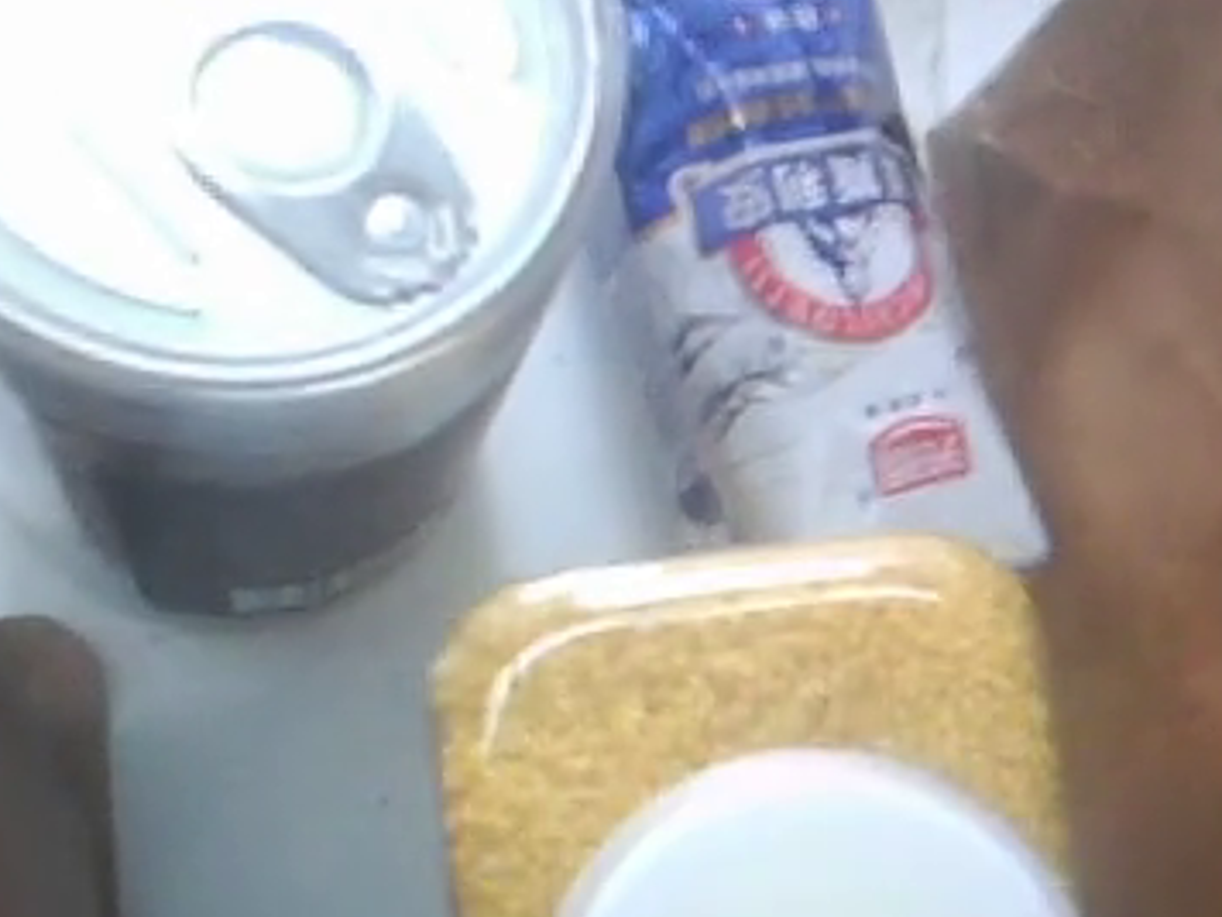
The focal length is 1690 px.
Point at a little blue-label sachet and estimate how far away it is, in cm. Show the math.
Pixel: (791, 262)
Edges: (631, 310), (936, 227)
Span in pixels = sqrt((936 - 631)^2 + (310 - 227)^2) = 316 px
Physical span ≈ 4.9 cm
Depth = focal length * physical span / span in pixels = 1690 * 4.9 / 316 = 26.2 cm
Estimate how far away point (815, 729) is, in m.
0.131
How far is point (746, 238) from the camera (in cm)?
25.2
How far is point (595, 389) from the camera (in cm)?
29.2
